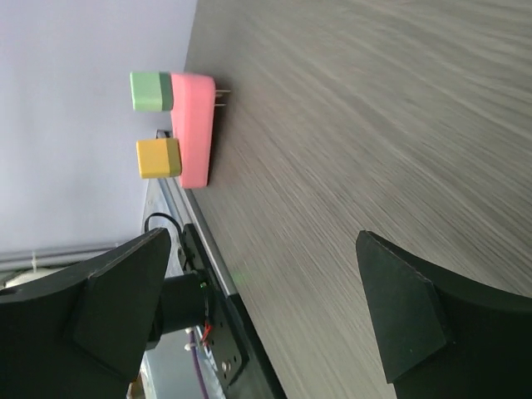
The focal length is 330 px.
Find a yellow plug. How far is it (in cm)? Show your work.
Pixel: (158, 154)
Opposite edges: (138, 160), (180, 156)
Size in pixels = √((180 - 138)² + (160 - 156)²) = 42 px
Real size ≈ 4.6 cm
Depth = focal length × real size / size in pixels = 330 × 4.6 / 42 = 36.1 cm
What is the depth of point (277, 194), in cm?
27.4
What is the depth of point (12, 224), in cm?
56.3
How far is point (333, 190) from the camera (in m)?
0.219
